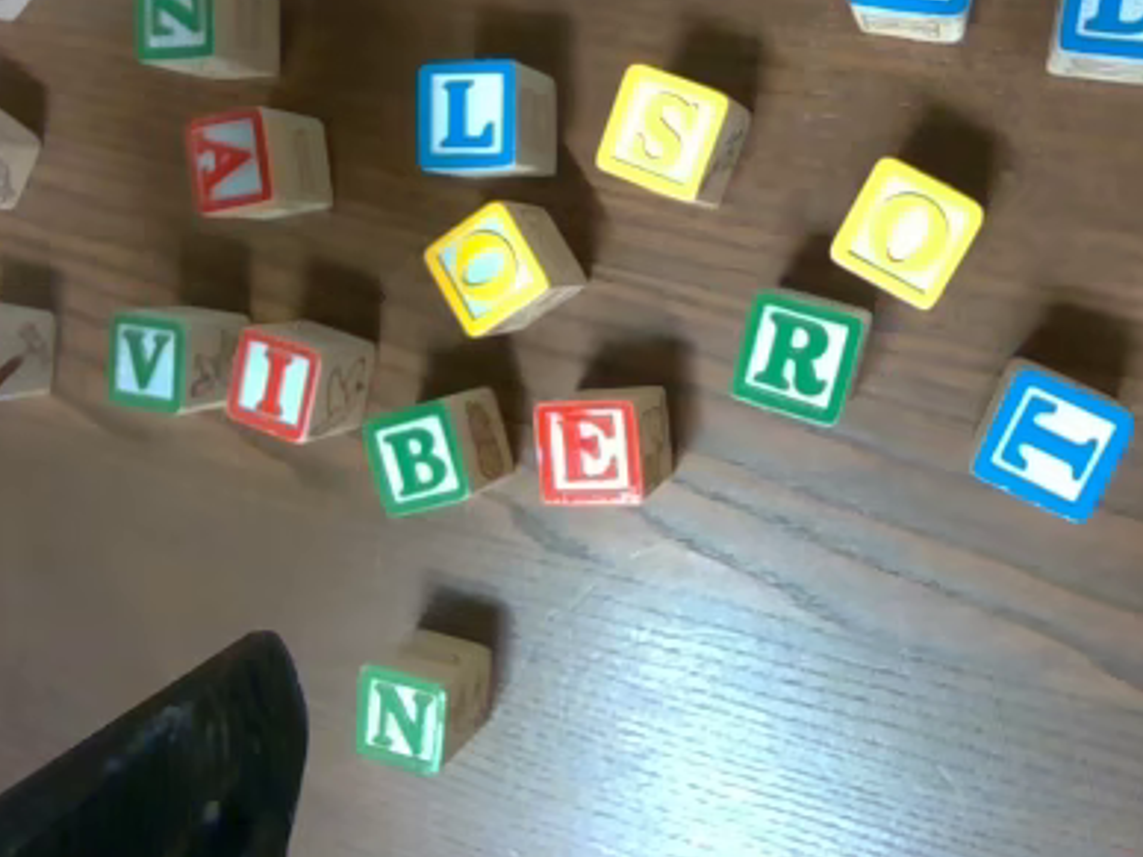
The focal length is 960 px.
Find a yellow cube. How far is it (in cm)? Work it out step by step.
Pixel: (681, 125)
Opposite edges: (610, 114), (735, 159)
Span in the image = sqrt((735 - 610)^2 + (159 - 114)^2) = 133 px
Physical span: about 3.6 cm
Distance from the camera = focal length * physical span / span in the image = 960 * 3.6 / 133 = 26.0 cm
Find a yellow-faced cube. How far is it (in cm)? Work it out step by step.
Pixel: (908, 228)
Opposite edges: (877, 286), (936, 180)
Span in the image = sqrt((936 - 877)^2 + (286 - 180)^2) = 121 px
Physical span: about 3.0 cm
Distance from the camera = focal length * physical span / span in the image = 960 * 3.0 / 121 = 23.8 cm
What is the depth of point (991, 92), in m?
0.261
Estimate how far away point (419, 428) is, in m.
0.281
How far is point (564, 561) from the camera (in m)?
0.305
